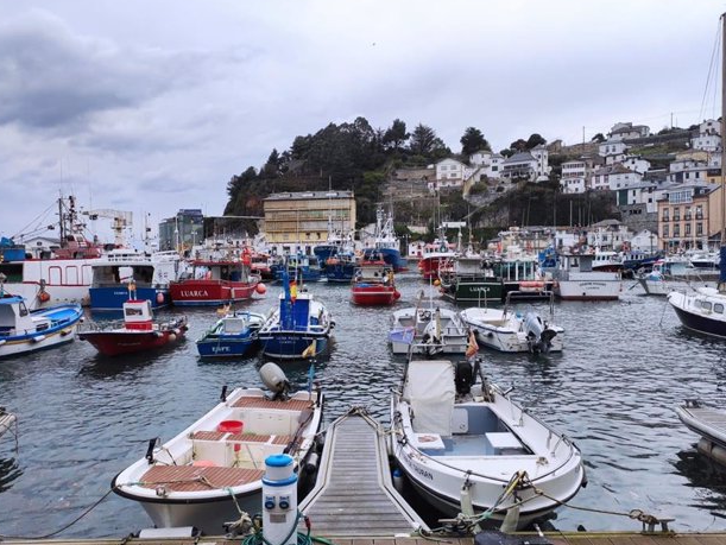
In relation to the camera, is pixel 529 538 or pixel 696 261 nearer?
pixel 529 538

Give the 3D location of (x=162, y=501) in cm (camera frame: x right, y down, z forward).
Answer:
(-279, 319, 764)

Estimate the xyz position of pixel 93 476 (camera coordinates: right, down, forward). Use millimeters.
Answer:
(-5732, 4349, 11685)

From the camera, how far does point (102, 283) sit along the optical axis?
44.4 m

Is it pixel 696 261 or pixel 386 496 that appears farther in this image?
pixel 696 261

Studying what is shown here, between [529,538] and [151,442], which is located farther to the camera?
[151,442]

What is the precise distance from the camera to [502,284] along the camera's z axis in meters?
46.6

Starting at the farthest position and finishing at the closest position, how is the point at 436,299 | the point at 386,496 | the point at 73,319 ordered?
1. the point at 436,299
2. the point at 73,319
3. the point at 386,496

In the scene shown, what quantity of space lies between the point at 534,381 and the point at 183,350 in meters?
15.8

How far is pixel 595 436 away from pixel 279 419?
26.2 feet

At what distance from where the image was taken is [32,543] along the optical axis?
6.49 meters

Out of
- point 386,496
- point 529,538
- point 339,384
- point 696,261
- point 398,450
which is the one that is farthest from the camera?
point 696,261

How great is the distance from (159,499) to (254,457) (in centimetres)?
290

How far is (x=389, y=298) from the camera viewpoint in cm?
4440

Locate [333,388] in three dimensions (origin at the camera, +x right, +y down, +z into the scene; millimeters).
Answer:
(-1026, 4024, 19054)

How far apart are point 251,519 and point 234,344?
17.6 m

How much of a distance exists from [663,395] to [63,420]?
18289mm

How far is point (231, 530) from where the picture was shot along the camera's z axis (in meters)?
6.51

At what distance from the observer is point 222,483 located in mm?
8329

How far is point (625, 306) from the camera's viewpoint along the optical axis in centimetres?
4180

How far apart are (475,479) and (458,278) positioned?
4278 cm

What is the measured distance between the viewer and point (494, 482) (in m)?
8.10

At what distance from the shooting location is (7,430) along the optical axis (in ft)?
45.4
